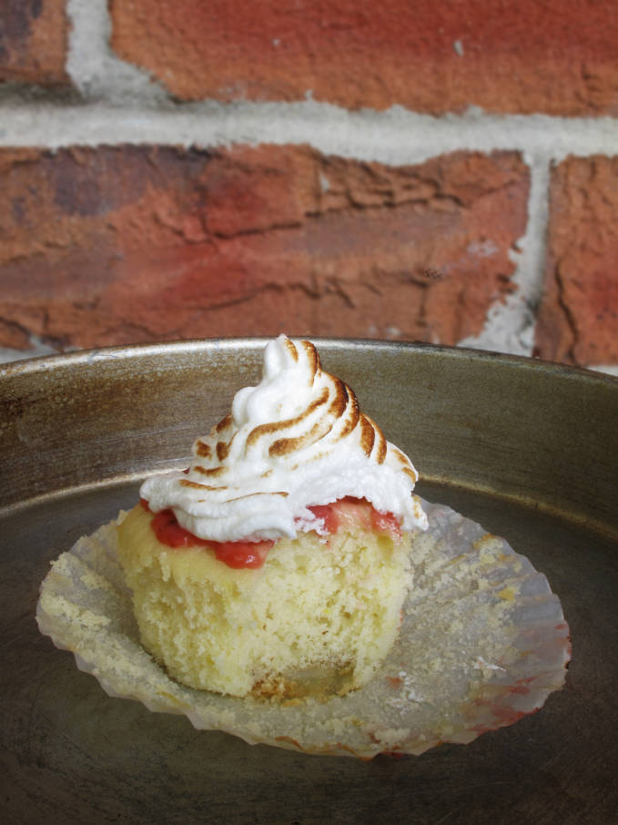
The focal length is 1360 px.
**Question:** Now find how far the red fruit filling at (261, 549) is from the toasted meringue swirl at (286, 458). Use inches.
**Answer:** 0.8 inches

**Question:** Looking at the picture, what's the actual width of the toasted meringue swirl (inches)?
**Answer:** 2.2 inches

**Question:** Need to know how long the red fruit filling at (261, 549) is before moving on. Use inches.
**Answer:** 2.1 inches

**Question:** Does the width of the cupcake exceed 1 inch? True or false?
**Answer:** True

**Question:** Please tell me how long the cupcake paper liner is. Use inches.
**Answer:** 4.6 inches

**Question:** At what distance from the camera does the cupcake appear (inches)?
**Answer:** 11.6 inches

